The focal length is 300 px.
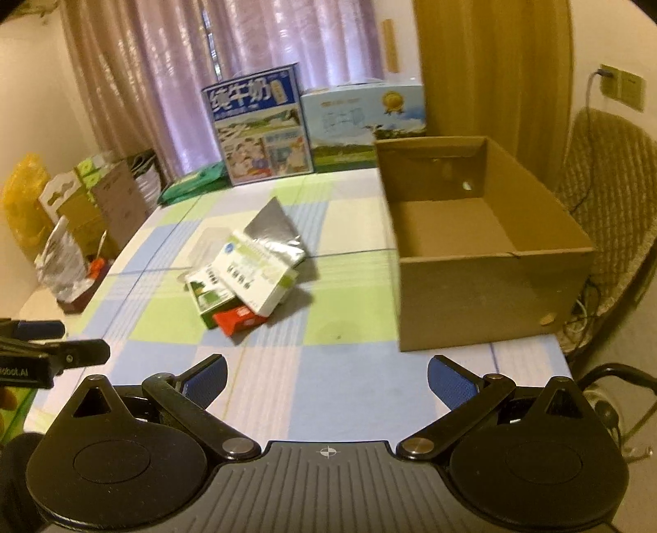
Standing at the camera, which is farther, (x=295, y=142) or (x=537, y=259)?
(x=295, y=142)

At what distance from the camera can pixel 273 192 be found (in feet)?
2.269

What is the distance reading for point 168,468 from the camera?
0.148 feet

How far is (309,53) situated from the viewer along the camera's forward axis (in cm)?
122.8

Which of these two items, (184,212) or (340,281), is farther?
(184,212)

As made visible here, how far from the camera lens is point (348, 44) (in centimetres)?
116.8

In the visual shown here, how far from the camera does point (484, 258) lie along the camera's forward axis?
0.238m

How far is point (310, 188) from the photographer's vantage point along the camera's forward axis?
67.6 cm

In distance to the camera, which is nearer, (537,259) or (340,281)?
(537,259)

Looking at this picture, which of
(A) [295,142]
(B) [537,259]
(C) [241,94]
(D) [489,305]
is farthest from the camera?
(A) [295,142]

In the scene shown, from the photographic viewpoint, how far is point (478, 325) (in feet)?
0.983

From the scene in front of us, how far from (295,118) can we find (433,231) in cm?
41.0

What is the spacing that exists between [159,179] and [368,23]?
4.671 feet

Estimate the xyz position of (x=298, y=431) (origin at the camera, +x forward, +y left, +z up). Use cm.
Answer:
(28.7, 3.0, -15.0)

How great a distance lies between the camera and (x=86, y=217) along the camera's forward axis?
3.390 ft

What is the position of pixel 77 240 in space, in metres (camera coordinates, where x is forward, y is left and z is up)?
(1.067, 1.156, 0.202)

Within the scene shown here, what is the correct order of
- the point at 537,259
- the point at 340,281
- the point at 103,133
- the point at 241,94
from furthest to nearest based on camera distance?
the point at 103,133
the point at 241,94
the point at 340,281
the point at 537,259

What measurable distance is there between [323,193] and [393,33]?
74.4 centimetres

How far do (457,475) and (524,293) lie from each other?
0.278 metres

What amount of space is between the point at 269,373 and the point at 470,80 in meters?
0.842

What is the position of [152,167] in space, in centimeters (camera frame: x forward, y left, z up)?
(147.1, 100.0, 66.9)

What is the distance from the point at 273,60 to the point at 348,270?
4.744 ft

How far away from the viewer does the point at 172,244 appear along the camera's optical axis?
0.605 m
